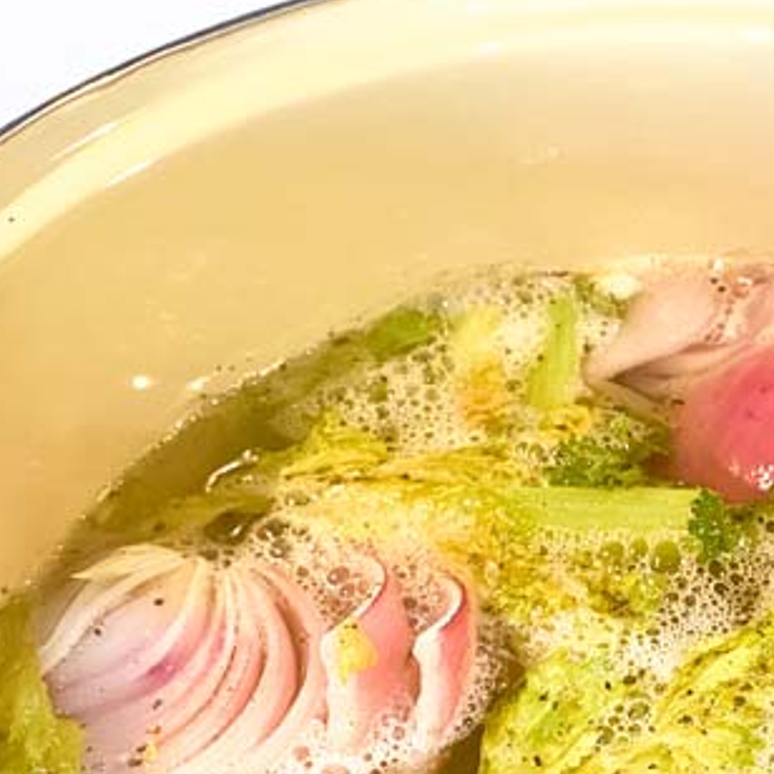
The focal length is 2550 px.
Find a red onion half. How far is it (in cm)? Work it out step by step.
Pixel: (255, 682)
Edge pixels: (43, 672), (471, 687)
Size in pixels = √((471 - 43)² + (687 - 672)²) = 428 px
Real size ≈ 7.0 cm
Depth = focal length × real size / size in pixels = 2550 × 7.0 / 428 = 41.7 cm
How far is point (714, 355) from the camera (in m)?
0.466
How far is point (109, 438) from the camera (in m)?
0.453
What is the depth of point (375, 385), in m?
0.469
